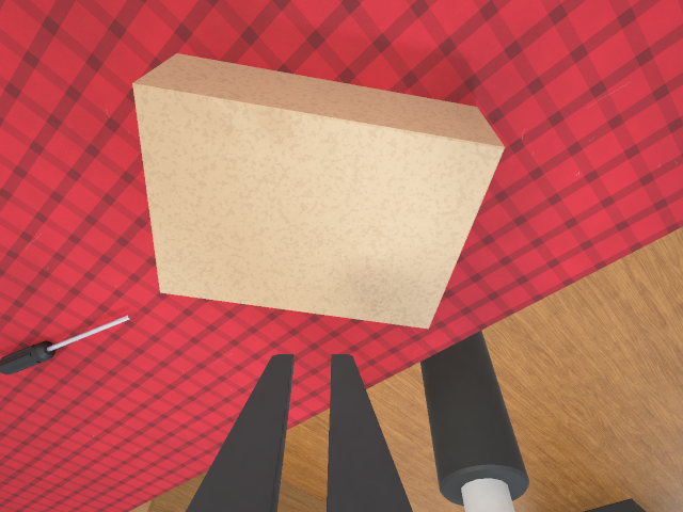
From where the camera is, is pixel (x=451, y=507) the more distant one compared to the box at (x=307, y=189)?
Yes
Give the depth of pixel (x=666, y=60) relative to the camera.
20.3 cm from the camera.
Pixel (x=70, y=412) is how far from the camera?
The depth is 40.1 cm.
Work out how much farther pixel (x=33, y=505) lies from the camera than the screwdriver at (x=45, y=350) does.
Approximately 20.0 cm.
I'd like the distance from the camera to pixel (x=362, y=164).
The camera is 18.2 cm from pixel (x=362, y=164).
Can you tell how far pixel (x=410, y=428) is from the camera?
It's 149.9 cm away.
